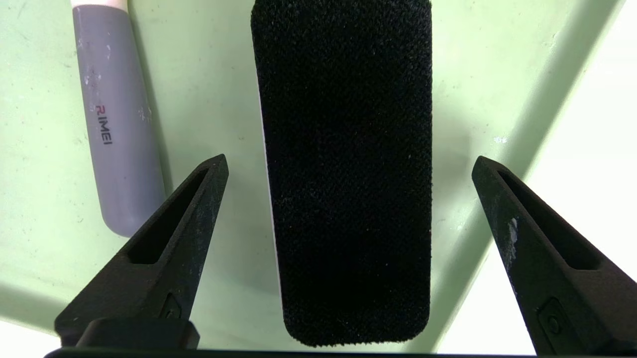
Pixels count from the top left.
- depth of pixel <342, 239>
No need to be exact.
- about 11 centimeters
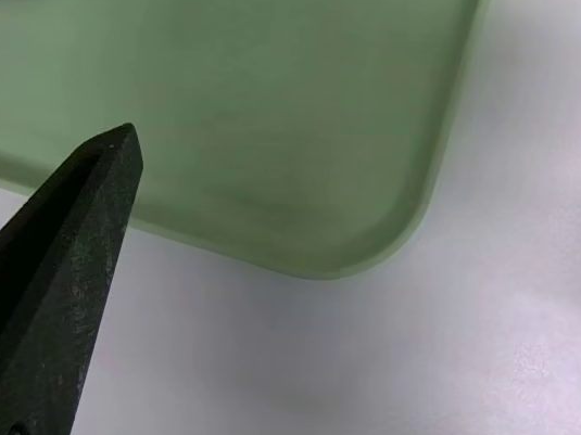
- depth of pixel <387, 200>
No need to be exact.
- about 22 centimeters
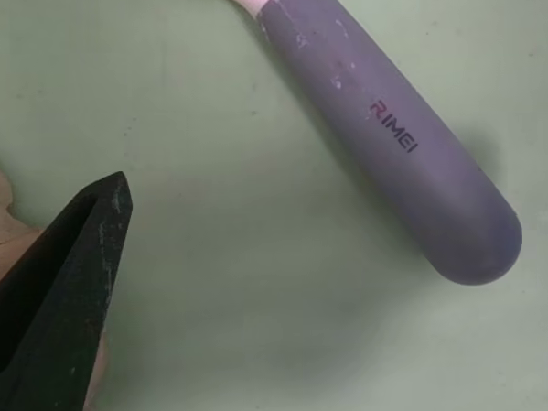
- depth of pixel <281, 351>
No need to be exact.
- about 16 centimeters
